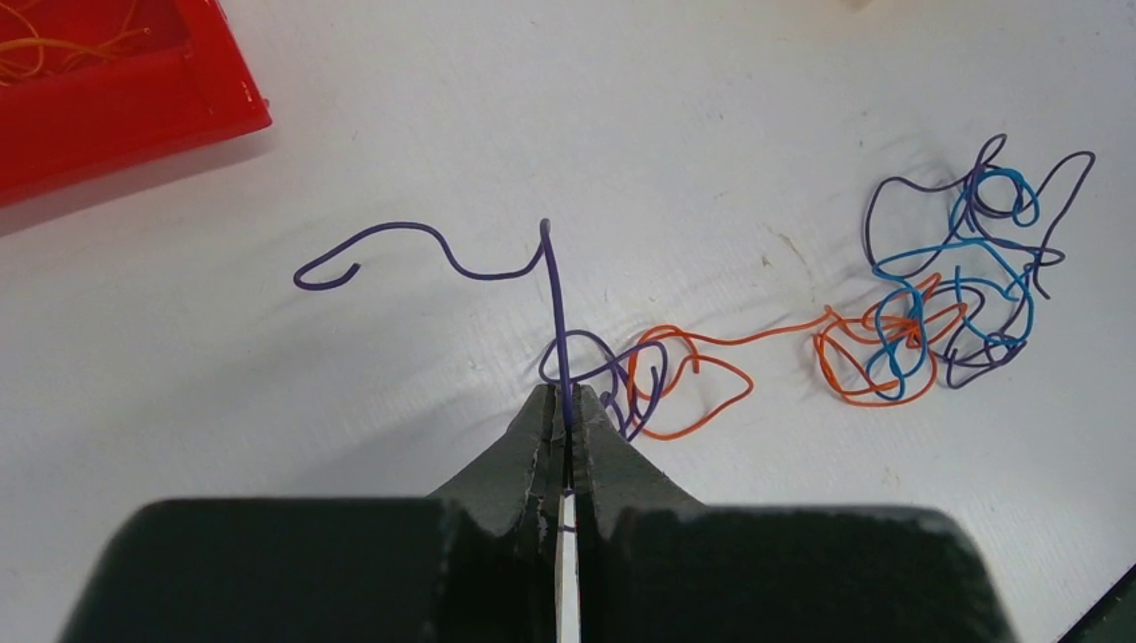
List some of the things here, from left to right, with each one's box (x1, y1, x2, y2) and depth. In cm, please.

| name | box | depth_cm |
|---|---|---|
| red plastic bin | [0, 0, 272, 206] | 17.2 |
| orange string | [627, 273, 969, 441] | 27.2 |

